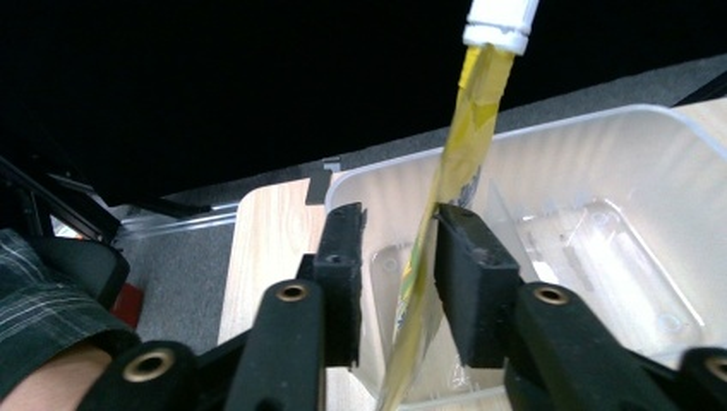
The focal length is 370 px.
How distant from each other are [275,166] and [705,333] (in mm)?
980

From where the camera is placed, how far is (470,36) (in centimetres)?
13.0

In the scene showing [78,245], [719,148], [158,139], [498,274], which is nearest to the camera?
[498,274]

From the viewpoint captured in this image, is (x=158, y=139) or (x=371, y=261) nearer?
(x=371, y=261)

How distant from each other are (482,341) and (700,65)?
1.62 meters

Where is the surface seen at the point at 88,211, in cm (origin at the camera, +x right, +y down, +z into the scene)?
(-86.3, 1.9, 116.3)

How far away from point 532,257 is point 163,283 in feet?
3.78

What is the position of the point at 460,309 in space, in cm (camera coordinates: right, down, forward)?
(2.1, 2.3, 8.1)

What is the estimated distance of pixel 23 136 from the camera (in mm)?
901

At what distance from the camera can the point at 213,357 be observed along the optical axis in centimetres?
6.3

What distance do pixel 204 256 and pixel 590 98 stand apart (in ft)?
4.42

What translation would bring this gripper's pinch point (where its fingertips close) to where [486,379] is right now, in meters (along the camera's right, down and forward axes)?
(0.073, 0.110, 0.135)

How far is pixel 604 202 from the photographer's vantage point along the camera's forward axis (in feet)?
1.02

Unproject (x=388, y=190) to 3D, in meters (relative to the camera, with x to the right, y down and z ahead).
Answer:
(0.019, -0.011, 0.281)

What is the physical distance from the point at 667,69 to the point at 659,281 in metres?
1.33

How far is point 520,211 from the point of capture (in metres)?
0.31

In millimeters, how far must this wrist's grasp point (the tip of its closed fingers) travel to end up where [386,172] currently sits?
158

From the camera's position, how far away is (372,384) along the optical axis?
10.15 inches

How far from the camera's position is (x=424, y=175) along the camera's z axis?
0.28m

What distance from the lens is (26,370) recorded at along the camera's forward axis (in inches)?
7.33

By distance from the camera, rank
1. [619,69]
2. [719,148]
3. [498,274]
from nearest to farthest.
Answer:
[498,274]
[719,148]
[619,69]

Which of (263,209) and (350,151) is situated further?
(350,151)

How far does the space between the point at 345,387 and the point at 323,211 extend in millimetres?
162

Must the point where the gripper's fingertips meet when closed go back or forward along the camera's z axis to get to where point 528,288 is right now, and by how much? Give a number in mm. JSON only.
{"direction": "back", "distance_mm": 44}

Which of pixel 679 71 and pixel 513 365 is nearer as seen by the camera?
pixel 513 365

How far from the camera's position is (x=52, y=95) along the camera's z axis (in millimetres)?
812

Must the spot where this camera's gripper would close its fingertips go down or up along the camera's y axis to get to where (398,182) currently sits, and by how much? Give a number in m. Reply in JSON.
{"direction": "up", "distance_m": 0.024}
